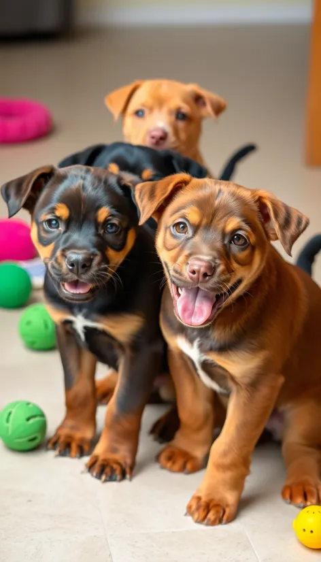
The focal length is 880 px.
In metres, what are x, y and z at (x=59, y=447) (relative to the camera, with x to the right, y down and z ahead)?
(-0.33, 0.55, 2.88)

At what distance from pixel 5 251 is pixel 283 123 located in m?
3.24

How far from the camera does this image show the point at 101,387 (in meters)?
3.23

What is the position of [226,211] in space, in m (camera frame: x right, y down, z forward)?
(0.18, -0.19, 2.36)

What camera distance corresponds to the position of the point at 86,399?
2.87m

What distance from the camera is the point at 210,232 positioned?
92.2 inches

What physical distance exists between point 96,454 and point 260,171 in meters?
3.36

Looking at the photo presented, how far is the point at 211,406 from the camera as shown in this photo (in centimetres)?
277

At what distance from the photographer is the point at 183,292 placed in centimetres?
240

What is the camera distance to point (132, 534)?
253cm

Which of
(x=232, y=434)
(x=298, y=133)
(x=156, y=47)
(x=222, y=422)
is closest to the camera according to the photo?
(x=232, y=434)

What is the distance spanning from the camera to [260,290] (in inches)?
98.6

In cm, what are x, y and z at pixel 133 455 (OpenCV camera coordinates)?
(-9, 56, 279)

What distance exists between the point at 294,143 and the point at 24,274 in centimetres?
307

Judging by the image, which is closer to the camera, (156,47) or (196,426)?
(196,426)

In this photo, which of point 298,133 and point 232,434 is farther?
point 298,133

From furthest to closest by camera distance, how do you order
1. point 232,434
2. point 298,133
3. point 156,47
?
point 156,47 → point 298,133 → point 232,434

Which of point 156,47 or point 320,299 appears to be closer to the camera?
point 320,299

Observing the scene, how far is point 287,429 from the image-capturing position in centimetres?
278

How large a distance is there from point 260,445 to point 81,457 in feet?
2.04

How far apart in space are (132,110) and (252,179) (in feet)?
5.28

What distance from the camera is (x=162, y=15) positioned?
10.1m

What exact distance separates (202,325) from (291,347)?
14.8 inches
